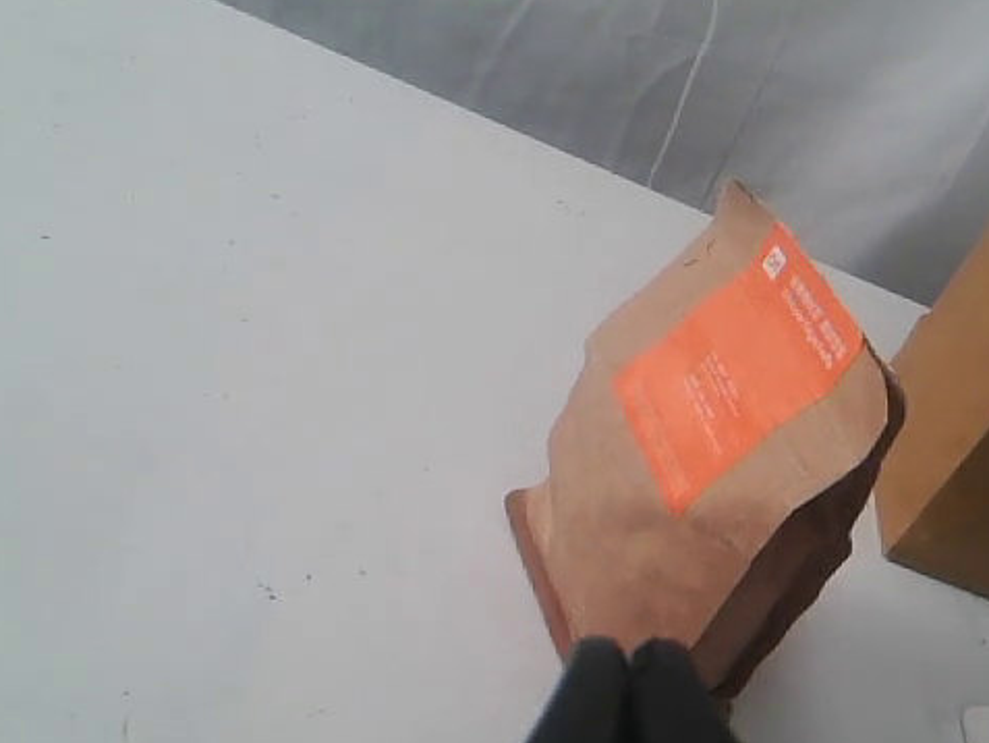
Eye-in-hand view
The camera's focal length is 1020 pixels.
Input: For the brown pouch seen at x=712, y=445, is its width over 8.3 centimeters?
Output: yes
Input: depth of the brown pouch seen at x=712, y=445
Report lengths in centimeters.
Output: I'd say 33.8 centimeters.
